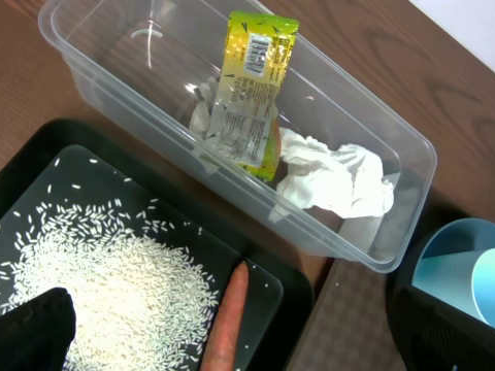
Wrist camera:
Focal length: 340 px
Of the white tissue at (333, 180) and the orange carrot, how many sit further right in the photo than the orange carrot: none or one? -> One
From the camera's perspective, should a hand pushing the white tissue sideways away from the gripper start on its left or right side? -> Left
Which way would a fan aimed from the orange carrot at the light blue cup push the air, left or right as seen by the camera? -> Right
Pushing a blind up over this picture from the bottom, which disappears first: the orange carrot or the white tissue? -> The orange carrot
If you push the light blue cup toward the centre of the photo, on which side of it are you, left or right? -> Right
